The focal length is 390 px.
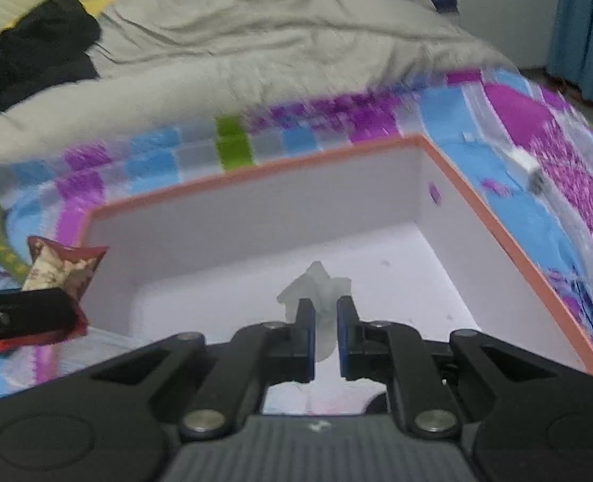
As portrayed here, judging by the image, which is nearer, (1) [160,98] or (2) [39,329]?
(2) [39,329]

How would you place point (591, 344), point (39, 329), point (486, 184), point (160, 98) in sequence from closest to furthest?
point (39, 329) → point (591, 344) → point (486, 184) → point (160, 98)

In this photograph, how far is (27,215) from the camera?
524 mm

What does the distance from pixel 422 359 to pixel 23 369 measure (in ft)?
1.46

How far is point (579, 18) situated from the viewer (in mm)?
1458

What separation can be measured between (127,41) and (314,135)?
2.038 ft

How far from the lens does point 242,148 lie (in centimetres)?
55.4

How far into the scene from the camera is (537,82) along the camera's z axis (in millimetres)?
1823

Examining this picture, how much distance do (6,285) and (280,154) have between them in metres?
0.44

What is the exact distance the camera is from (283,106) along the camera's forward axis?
0.59 metres

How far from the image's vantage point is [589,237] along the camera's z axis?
362 millimetres

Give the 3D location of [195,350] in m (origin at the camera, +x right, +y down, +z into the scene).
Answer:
(-0.022, 0.024, 0.083)

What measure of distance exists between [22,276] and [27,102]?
0.51 metres

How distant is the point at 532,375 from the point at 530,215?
42.8 centimetres

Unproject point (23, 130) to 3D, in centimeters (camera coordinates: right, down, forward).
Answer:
(-50.6, -18.9, 57.9)

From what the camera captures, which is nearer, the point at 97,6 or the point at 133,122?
the point at 133,122

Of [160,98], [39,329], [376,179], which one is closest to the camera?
[39,329]

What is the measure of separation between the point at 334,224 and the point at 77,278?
289 mm

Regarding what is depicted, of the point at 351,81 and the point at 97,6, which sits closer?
the point at 351,81

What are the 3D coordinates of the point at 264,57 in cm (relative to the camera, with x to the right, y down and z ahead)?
(-6.2, -33.2, 66.3)

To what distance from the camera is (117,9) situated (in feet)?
2.78

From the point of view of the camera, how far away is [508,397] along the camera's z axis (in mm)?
58

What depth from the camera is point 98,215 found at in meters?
0.35
